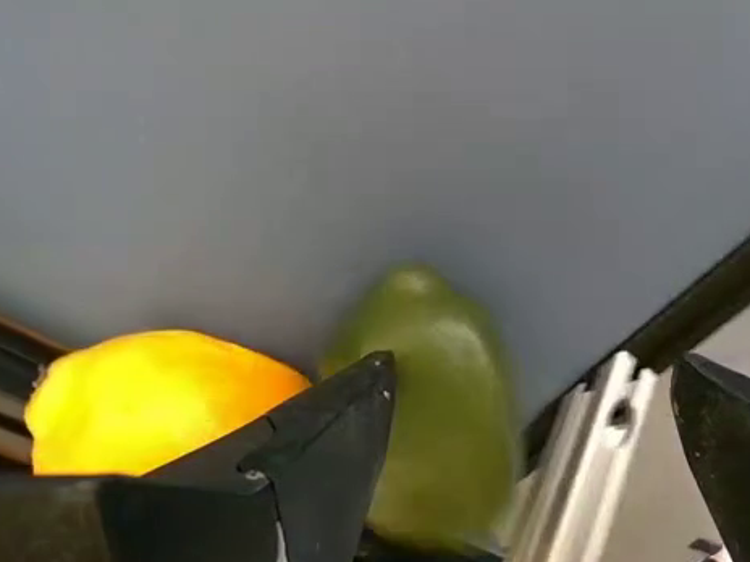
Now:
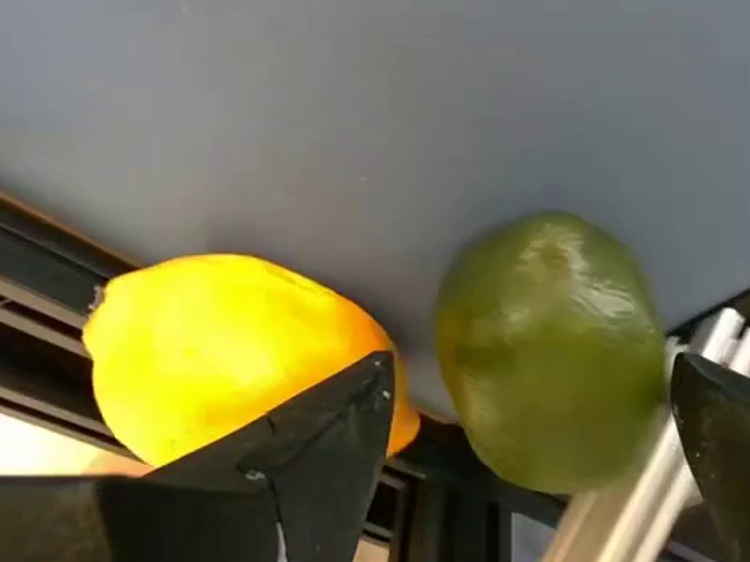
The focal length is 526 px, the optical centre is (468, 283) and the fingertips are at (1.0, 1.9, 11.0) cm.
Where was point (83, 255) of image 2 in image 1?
[24, 348]
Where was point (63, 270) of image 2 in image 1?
[5, 362]
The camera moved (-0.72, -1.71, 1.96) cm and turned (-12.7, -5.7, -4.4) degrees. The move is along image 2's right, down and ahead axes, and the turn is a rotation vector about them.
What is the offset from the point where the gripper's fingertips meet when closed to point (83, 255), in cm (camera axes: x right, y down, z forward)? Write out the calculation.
In image 1: (24, 348)
Lens distortion: small
Without the rotation = (24, 348) rotated by (12.7, 5.7, 4.4) degrees = (106, 200)
Disparity in y = 200 - 255 = -55 px
Pixels from centre = 200 - 283 = -83 px
Depth = (focal length * move down - pixels from centre * move ahead) / disparity = (526 * (-1.71) - (-83) * 1.96) / (-55) = (-899.46 - (-162.68)) / (-55) = -736.78 / (-55) = 13.4 cm
Right of the camera: about -10.0 cm
Down from the camera: about -0.7 cm
From the fingertips = (right, down, depth) - fingertips = (-10.0, -0.7, 13.4) - (1.0, 1.9, 11.0) = (-11.0, -2.6, 2.4) cm
Would closing now pinch that exact spot? no
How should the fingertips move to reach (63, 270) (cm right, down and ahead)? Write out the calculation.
In image 1: (5, 362)
Lens distortion: small
Without the rotation = (5, 362) rotated by (12.7, 5.7, 4.4) degrees = (91, 212)
Disparity in y = 212 - 270 = -58 px
Pixels from centre = 212 - 283 = -71 px
Depth = (focal length * move down - pixels from centre * move ahead) / disparity = (526 * (-1.71) - (-71) * 1.96) / (-58) = (-899.46 - (-139.16)) / (-58) = -760.3 / (-58) = 13.1 cm
Right of the camera = (x - centre x) * depth / focal length = (63 - 468) * 13.1 / 526 = -10.1 cm
Down from the camera = (y - centre y) * depth / focal length = (270 - 283) * 13.1 / 526 = -0.3 cm
From the fingertips = (right, down, depth) - fingertips = (-10.1, -0.3, 13.1) - (1.0, 1.9, 11.0) = (-11.1, -2.2, 2.1) cm
Would closing now pinch that exact spot? no
